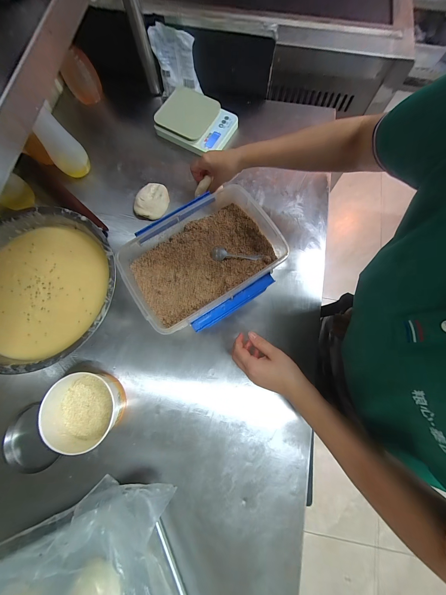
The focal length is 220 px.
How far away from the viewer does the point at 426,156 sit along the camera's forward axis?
0.23 metres

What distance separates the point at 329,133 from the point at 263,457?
0.60m

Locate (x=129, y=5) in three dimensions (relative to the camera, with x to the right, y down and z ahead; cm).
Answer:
(-20.7, -64.5, 49.3)

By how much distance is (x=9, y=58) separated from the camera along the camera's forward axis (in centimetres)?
37.6

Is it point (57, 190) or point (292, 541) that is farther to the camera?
point (57, 190)

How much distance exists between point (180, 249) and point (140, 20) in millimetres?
549

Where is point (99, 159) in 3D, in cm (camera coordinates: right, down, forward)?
(-33.1, -36.9, 59.8)

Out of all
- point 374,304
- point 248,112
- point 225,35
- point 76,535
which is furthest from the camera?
point 248,112

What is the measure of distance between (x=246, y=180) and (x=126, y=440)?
0.65 meters

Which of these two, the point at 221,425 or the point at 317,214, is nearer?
the point at 221,425

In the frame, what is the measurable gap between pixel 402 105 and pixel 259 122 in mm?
502

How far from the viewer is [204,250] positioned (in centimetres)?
49.9

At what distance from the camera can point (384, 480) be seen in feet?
0.85

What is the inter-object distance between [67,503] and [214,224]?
0.65 metres

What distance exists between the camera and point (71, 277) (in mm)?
462

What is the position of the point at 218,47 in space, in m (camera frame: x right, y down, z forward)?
(-0.011, -0.635, 0.566)

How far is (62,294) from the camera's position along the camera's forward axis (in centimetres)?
45.4

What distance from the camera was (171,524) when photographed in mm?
414

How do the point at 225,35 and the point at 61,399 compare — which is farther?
the point at 225,35

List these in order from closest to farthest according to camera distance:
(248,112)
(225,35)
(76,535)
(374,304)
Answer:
(374,304), (76,535), (225,35), (248,112)

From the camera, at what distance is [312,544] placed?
42.23 inches

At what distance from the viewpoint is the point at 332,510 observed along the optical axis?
1133mm

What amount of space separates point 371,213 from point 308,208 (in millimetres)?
1266
